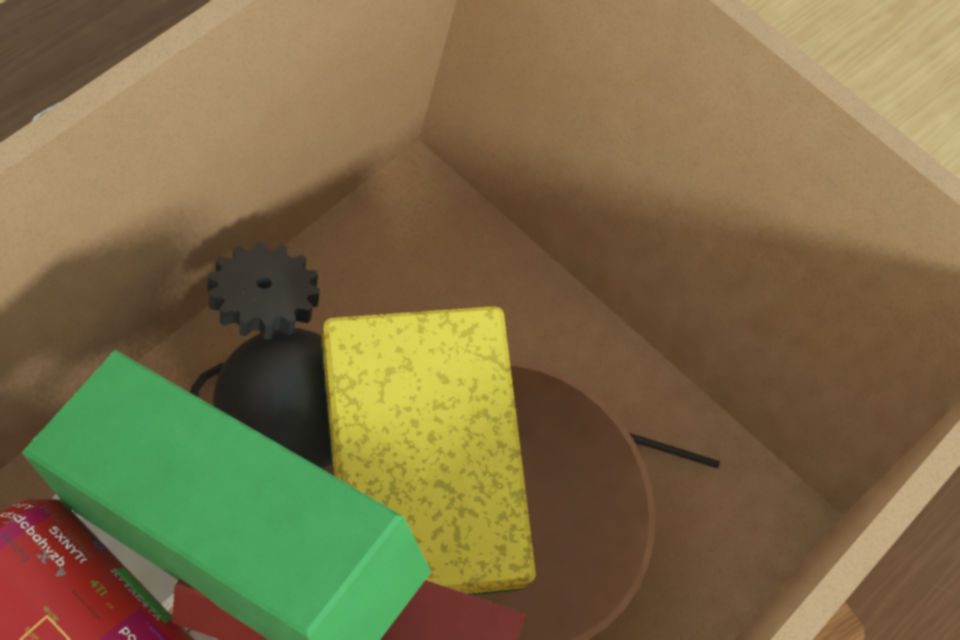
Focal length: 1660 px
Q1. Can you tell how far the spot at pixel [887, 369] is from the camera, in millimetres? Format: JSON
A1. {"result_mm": 698}

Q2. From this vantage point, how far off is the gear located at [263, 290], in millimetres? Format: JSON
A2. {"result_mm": 692}

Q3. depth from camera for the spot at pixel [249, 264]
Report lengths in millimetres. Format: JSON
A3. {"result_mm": 700}

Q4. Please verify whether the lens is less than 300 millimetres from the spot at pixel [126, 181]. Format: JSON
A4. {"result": false}

